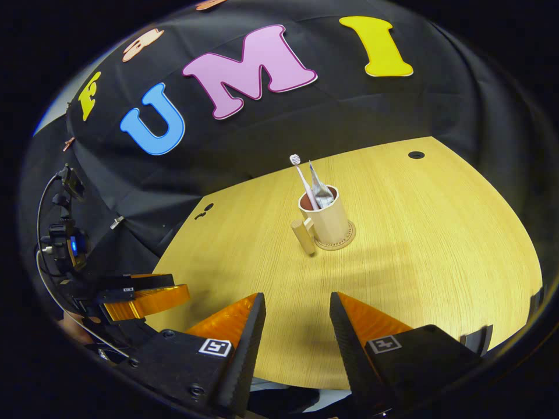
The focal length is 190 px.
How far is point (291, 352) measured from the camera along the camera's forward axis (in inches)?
8.12

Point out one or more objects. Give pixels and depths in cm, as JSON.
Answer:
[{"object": "round coaster", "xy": [346, 239], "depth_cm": 34.2}, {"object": "desktop", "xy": [443, 244], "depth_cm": 22.0}, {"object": "toothpaste", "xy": [320, 187], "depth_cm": 30.7}]

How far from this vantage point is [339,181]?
51.5 cm

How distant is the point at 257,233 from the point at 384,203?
329 mm

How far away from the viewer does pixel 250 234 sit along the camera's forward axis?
1.659ft

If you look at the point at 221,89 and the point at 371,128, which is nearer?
the point at 221,89

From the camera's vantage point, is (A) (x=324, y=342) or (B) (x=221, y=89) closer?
(A) (x=324, y=342)

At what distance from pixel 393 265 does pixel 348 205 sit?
0.677 feet

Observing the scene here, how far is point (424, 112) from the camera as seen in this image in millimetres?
402

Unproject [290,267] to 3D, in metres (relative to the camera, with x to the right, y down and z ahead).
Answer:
(0.020, 0.132, 0.355)

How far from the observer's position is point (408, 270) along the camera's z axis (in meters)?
0.229

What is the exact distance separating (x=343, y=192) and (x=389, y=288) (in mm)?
311

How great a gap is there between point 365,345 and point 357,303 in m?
0.052

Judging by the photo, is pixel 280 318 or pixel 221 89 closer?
pixel 280 318

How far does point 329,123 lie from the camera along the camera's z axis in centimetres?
53.8

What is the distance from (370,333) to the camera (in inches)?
2.89

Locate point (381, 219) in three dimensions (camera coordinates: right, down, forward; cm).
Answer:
(20.8, 2.3, 34.2)

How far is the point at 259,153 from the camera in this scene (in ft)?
2.188
